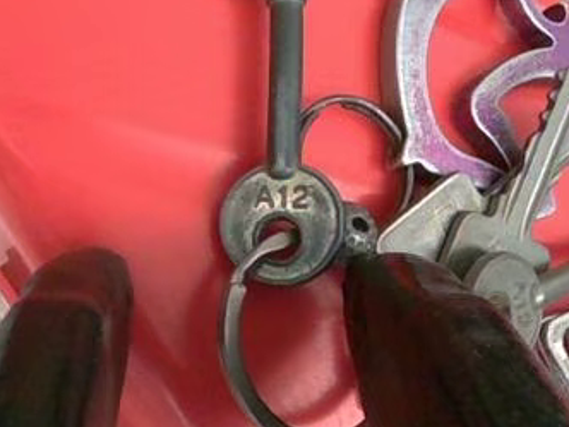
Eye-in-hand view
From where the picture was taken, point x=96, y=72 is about 104mm away.
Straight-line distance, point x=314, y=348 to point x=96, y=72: 55mm.
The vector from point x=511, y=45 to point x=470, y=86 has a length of 14mm.
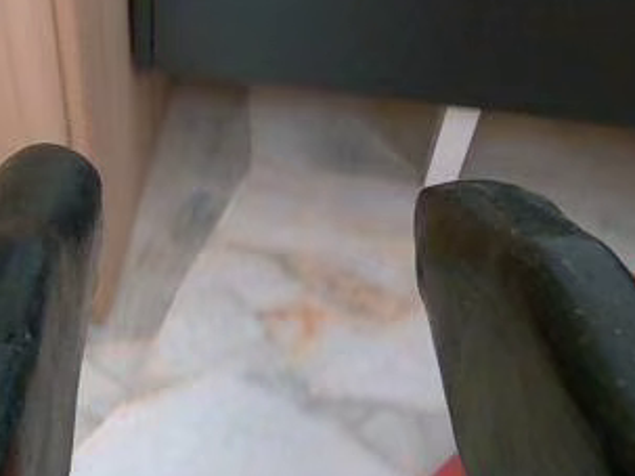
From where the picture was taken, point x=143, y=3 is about 788mm away.
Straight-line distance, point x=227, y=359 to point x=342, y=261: 190mm.
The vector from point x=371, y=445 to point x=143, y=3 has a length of 487mm.
